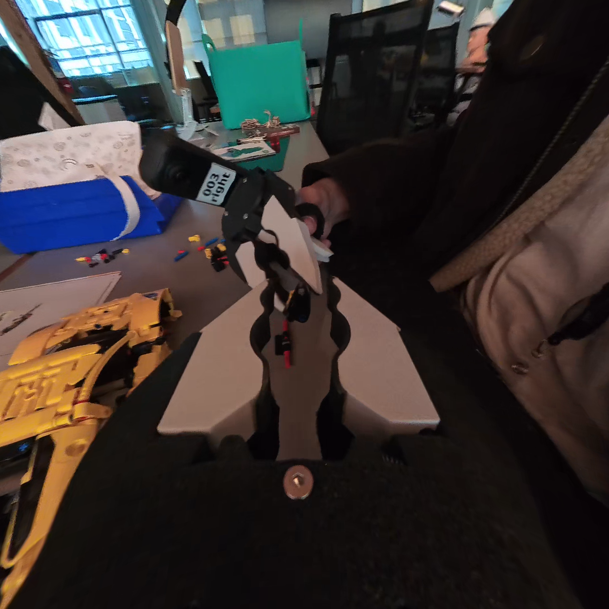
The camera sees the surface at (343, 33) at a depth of 100cm.
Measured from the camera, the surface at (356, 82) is 102cm away.
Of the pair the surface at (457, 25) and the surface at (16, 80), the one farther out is the surface at (457, 25).
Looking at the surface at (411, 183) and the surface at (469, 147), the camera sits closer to the surface at (469, 147).
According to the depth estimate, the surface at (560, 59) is 17cm from the camera.
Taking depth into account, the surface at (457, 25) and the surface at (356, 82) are 238cm apart.
